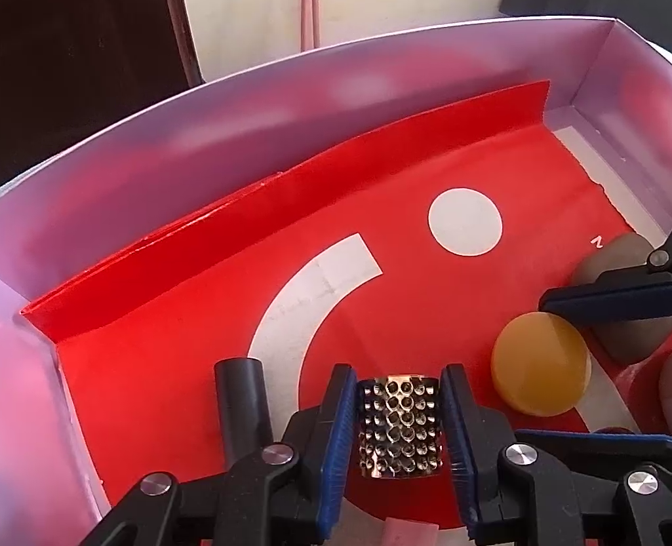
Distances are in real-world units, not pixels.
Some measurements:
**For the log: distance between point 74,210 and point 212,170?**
~5.1 cm

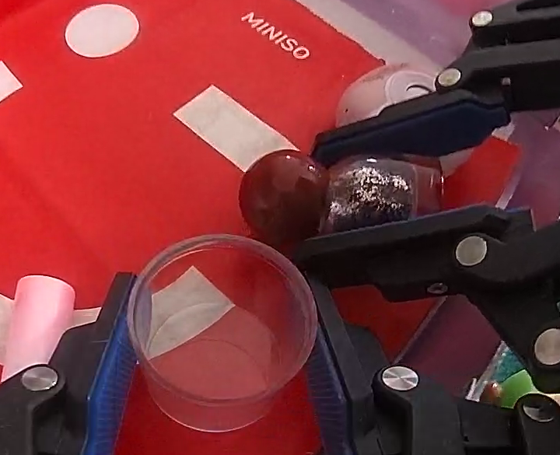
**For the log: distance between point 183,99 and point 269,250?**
~8.5 cm

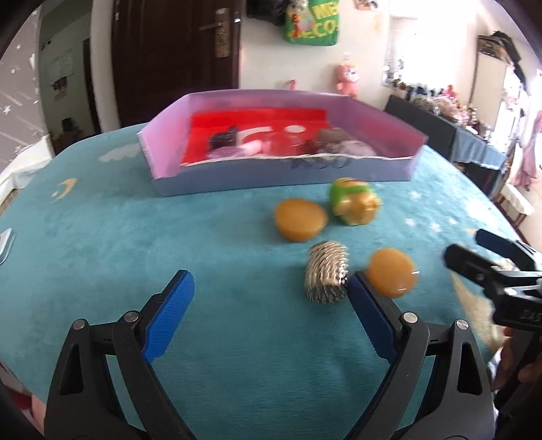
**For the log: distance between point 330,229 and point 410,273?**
~7.5 cm

